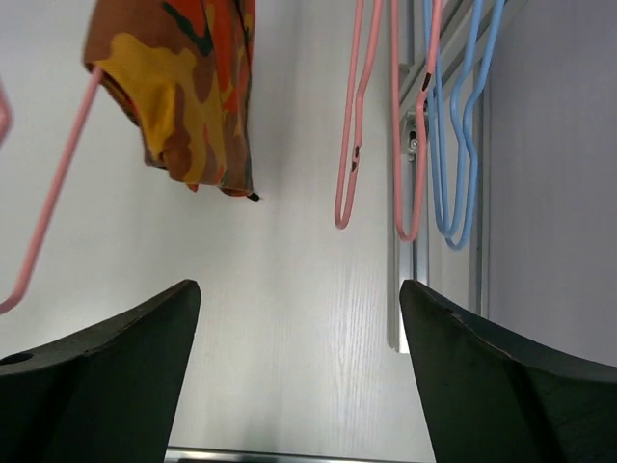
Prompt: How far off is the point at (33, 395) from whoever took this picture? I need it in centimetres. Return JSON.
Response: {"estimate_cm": 5.8}

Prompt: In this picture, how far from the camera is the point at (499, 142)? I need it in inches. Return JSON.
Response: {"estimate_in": 20.8}

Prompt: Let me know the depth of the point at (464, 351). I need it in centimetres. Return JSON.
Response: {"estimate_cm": 9.2}

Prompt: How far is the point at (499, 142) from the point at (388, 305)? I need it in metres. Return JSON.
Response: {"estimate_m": 0.279}

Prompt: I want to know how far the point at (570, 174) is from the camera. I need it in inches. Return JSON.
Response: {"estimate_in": 15.4}

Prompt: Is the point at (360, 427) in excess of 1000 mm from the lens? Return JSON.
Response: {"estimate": false}

